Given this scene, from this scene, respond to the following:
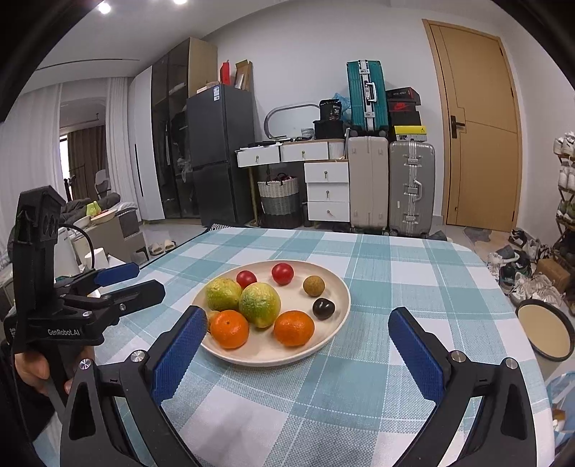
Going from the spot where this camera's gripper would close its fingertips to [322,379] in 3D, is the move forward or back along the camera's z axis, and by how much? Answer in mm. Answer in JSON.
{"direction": "forward", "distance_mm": 54}

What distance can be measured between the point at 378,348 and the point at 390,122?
1.871 metres

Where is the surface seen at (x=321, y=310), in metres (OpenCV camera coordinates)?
(0.028, 0.074, 0.255)

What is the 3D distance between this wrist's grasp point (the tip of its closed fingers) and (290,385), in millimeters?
106

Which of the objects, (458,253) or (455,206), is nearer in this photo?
(458,253)

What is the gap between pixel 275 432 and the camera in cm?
13.3

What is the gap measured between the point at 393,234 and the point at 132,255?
2.187 meters

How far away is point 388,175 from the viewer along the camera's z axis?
156.8 cm

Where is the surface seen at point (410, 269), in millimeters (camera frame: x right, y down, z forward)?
(201, 38, 357)

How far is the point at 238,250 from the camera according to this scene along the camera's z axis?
52.2cm

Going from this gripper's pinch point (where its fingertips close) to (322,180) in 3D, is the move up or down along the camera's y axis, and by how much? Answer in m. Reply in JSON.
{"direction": "up", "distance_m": 0.609}

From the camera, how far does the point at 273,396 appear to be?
16.9cm

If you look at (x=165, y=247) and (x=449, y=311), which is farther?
(x=165, y=247)

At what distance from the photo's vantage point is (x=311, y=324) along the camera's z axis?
22.0cm

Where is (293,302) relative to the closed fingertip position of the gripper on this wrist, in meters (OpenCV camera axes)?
(-0.007, 0.037, 0.168)

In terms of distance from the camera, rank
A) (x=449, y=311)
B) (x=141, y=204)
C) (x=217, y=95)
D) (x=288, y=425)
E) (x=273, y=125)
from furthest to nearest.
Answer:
1. (x=141, y=204)
2. (x=273, y=125)
3. (x=217, y=95)
4. (x=449, y=311)
5. (x=288, y=425)

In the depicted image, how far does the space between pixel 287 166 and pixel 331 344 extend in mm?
2023

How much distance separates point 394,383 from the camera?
0.545 feet

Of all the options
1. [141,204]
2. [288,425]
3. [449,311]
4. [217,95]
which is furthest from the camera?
[141,204]

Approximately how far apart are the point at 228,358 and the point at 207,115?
7.676ft

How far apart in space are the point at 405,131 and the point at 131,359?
6.258 feet

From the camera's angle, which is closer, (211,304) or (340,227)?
(211,304)

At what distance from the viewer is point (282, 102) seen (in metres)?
1.956

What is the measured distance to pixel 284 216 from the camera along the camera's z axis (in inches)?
80.33

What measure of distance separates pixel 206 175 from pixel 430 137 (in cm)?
233.7

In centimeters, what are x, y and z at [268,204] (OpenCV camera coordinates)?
(-27.9, -41.1, 203.8)

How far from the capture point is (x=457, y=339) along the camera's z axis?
20.1 cm
